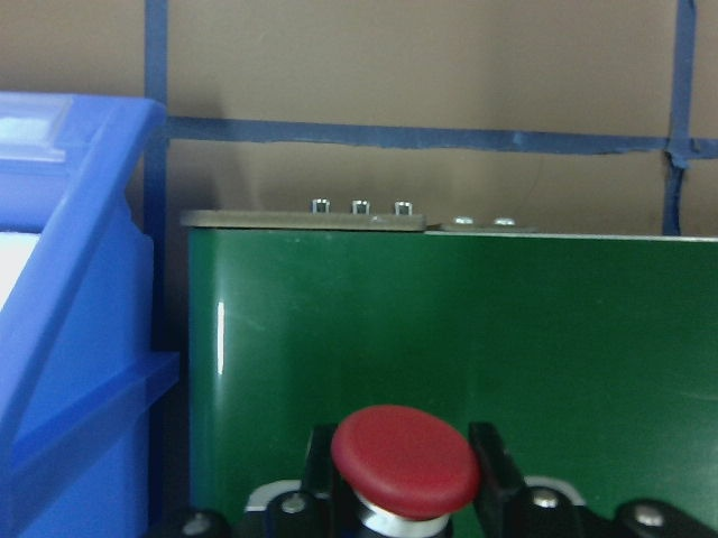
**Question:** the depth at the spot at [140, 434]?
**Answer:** 22.6 centimeters.

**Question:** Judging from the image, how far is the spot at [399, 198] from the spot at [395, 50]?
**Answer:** 6.7 centimeters.

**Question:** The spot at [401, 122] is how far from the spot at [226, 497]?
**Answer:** 17.0 centimeters.

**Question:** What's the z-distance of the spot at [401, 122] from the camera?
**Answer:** 23.9 centimeters.

